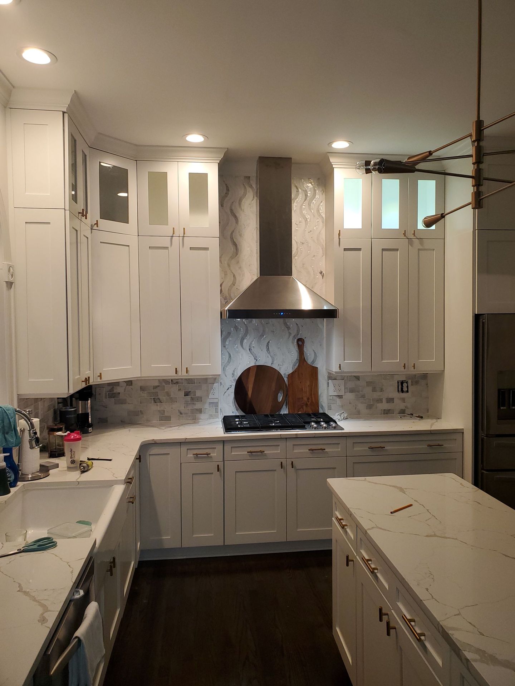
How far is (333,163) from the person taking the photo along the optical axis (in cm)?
355

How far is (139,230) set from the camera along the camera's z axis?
11.1 ft

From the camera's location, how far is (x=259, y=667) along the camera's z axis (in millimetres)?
2271

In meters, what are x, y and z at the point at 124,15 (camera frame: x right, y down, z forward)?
(-0.53, -1.30, 1.88)

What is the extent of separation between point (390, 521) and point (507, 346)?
6.42 ft

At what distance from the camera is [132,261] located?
336 centimetres

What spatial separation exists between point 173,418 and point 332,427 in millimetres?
1247

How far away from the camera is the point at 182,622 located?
262 centimetres

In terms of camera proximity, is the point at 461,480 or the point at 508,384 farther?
the point at 508,384

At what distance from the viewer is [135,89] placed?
2.49 meters

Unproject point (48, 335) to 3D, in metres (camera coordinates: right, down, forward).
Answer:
(-1.15, -0.04, 2.61)

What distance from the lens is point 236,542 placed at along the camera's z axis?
10.9ft

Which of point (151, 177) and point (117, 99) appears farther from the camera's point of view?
point (151, 177)

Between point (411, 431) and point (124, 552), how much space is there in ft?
6.83

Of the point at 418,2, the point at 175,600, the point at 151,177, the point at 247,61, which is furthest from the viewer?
the point at 151,177

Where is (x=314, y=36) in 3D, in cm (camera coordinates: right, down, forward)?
(25, -132, 204)

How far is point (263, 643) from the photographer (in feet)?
8.01

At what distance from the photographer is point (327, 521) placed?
3404 mm

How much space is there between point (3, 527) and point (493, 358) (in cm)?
298

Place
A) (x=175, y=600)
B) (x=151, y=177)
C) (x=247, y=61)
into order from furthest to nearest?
(x=151, y=177)
(x=175, y=600)
(x=247, y=61)

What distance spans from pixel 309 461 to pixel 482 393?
1.27 meters

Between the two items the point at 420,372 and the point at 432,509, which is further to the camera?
the point at 420,372

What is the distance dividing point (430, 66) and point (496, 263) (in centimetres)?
147
